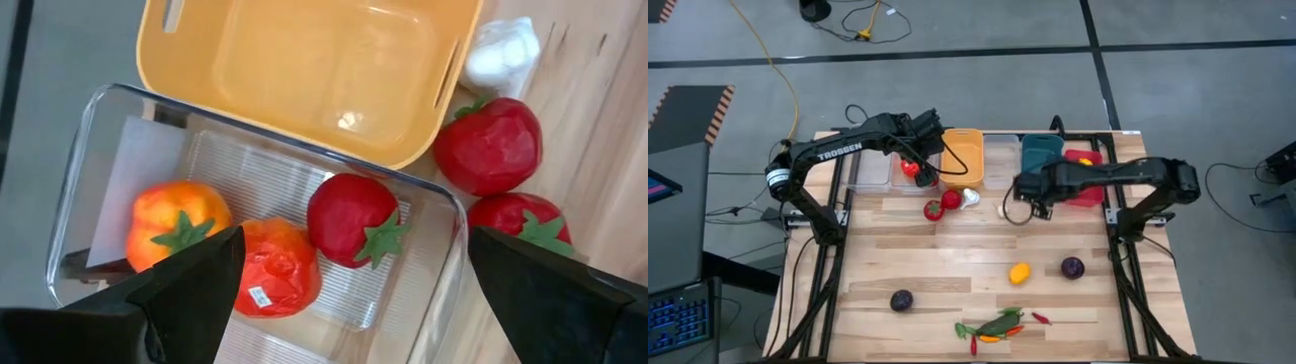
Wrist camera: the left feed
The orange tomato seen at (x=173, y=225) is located 168 mm from the end effector's fingertips.
